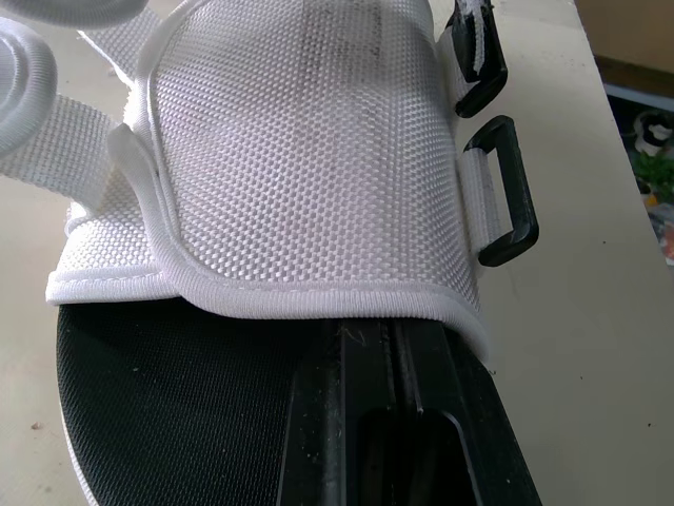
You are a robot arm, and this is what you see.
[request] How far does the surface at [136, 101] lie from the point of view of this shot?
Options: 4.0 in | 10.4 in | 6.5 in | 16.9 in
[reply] 4.0 in
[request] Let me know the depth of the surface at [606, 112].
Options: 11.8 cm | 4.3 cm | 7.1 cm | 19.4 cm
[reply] 19.4 cm
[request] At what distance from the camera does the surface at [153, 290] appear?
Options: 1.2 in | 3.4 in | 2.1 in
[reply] 3.4 in
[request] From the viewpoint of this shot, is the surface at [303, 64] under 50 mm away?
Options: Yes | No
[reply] No
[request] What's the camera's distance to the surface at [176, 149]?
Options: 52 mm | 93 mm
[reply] 93 mm
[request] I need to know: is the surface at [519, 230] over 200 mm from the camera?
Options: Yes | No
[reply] No
